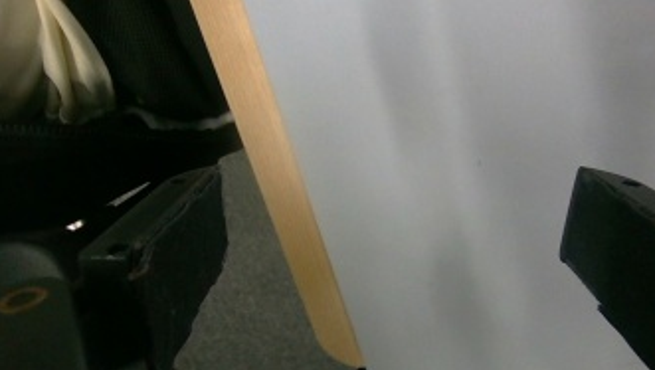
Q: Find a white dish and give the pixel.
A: The camera can't see the white dish from here.
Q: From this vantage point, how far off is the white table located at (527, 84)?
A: Depth: 162 millimetres.
